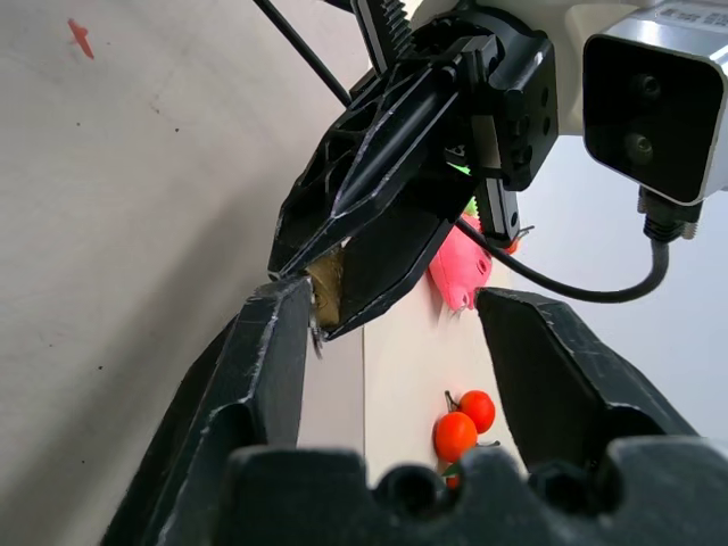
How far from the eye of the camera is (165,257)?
0.18 m

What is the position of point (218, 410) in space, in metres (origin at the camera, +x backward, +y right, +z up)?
(-0.060, -0.019, -0.019)

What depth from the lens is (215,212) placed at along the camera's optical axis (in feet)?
0.70

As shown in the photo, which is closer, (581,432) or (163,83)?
(581,432)

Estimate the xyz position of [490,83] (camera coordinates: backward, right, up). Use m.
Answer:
(-0.118, 0.035, 0.050)

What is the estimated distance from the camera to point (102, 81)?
6.89 inches

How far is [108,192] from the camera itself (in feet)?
0.55

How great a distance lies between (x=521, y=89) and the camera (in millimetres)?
117

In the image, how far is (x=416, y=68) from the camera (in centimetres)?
12.1

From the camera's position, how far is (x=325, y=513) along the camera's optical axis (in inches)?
2.05

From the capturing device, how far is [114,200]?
0.17 metres

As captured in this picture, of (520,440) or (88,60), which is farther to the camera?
(88,60)

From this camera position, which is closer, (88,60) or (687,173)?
(687,173)

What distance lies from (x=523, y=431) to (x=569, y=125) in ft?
0.34

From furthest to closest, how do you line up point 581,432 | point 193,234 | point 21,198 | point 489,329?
1. point 193,234
2. point 21,198
3. point 489,329
4. point 581,432

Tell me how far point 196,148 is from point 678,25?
0.610 ft

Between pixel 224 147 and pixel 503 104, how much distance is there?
0.15 metres

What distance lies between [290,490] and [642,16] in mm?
131

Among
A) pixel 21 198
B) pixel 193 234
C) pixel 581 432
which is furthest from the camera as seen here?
pixel 193 234

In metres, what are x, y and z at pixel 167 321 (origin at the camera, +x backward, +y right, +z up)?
(-0.179, -0.076, -0.020)

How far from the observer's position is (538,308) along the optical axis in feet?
0.26
